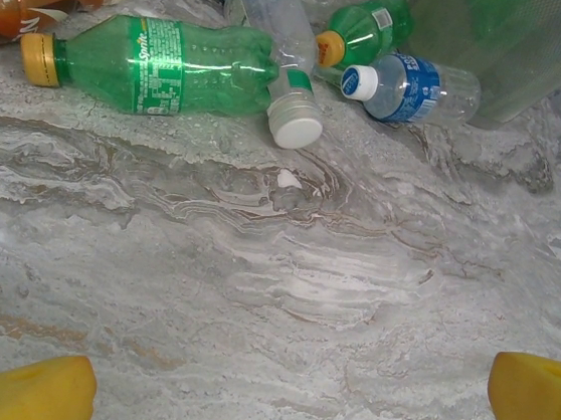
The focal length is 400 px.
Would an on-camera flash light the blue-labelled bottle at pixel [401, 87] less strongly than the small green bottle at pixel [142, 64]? Yes
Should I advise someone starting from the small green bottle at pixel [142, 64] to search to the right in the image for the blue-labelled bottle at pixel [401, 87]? Yes
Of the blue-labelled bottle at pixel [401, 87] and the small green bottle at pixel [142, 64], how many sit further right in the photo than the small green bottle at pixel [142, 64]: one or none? One
